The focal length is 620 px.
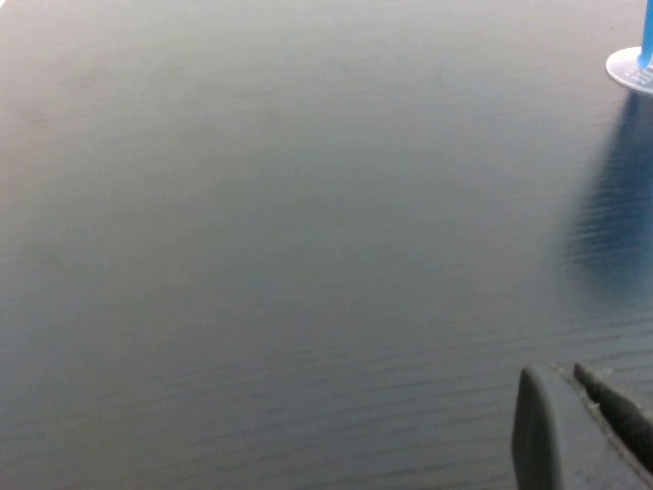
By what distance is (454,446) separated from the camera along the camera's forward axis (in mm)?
140

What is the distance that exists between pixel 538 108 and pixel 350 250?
0.413 feet

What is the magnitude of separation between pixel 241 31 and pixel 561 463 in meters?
0.33

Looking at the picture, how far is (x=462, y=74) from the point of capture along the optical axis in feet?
0.98

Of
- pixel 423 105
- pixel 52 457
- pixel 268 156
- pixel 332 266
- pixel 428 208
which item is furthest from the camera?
pixel 423 105

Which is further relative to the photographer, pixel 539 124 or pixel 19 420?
pixel 539 124

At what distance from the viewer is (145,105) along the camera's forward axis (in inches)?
11.23

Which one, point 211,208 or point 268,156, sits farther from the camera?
point 268,156

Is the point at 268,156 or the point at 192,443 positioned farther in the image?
the point at 268,156

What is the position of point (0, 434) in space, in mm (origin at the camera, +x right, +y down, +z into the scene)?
(-77, 43, 147)

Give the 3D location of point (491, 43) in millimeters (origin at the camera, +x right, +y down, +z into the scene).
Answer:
(86, -110, 329)

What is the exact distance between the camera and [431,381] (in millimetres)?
154

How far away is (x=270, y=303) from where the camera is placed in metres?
0.18

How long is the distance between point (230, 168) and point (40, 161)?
0.252ft

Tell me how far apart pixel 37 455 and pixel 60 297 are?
0.179ft

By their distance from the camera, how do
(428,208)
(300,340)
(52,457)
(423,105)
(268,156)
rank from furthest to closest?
(423,105) → (268,156) → (428,208) → (300,340) → (52,457)

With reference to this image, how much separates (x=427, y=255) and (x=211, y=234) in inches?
2.78

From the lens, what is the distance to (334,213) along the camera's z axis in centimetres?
21.2

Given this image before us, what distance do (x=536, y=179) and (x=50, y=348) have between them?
16.7 centimetres

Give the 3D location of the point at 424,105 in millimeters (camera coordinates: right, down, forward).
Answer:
(43, -64, 275)

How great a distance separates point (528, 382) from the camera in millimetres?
109

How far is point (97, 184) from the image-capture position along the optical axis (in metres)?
0.23

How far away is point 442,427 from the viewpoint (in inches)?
5.66
